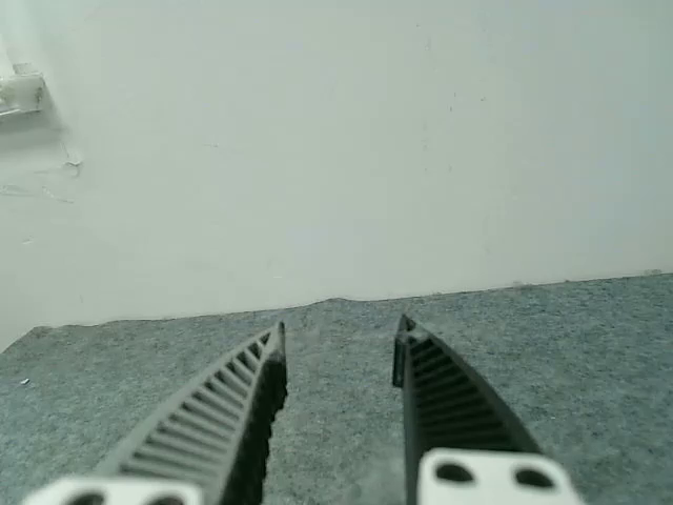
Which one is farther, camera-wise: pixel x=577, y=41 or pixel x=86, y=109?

Pixel x=86, y=109.

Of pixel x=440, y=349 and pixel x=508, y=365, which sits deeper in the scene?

Pixel x=508, y=365.

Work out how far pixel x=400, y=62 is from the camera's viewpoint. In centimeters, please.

40.8 cm.

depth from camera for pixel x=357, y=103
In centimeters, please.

42.5 cm.

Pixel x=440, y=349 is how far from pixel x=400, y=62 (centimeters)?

34.9 cm.

